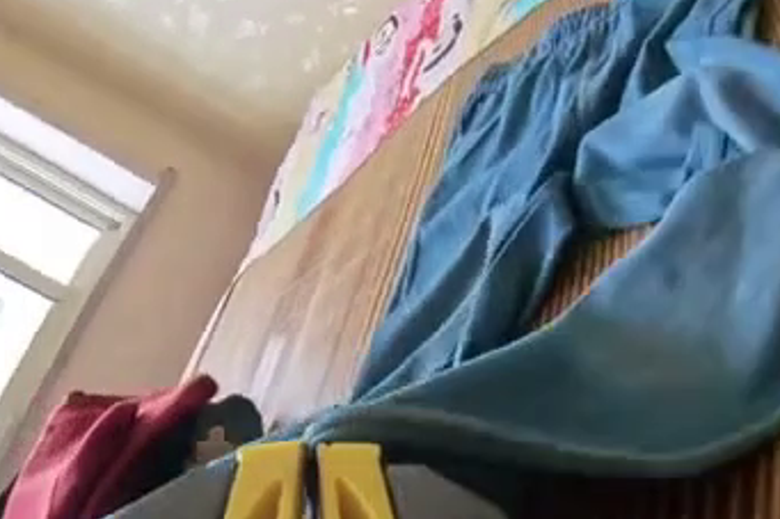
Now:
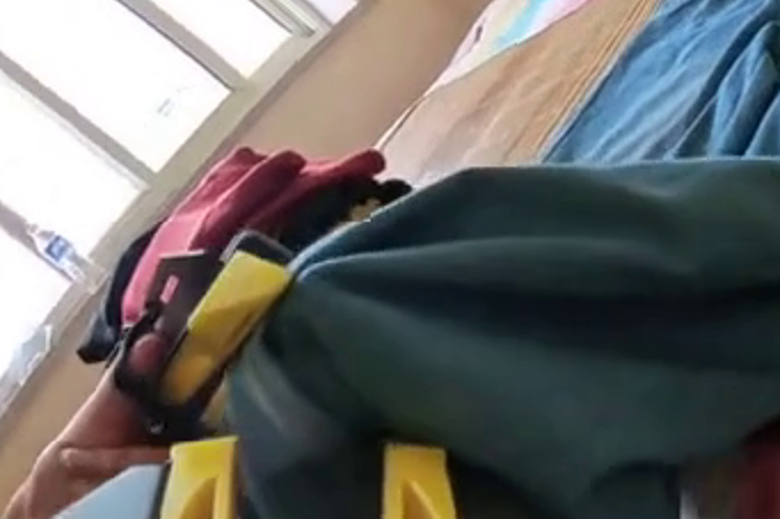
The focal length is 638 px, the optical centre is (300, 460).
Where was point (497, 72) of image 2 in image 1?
[304, 240]
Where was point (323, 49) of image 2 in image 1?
[133, 241]
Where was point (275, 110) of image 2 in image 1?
[99, 315]
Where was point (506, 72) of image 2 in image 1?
[313, 239]
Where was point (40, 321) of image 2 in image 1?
out of view
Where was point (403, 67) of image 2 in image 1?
[214, 241]
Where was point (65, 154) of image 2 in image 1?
out of view
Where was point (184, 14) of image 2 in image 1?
out of view
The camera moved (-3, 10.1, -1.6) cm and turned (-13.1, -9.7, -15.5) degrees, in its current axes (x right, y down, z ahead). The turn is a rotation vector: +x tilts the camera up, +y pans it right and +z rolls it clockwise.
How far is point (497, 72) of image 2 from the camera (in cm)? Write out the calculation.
Same point in image 1: (304, 240)
Lens distortion: too large to triangulate
Estimated depth ≈ 98.9 cm
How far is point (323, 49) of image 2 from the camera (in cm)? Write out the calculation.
Same point in image 1: (133, 241)
Lens distortion: too large to triangulate
Estimated depth ≈ 175.4 cm
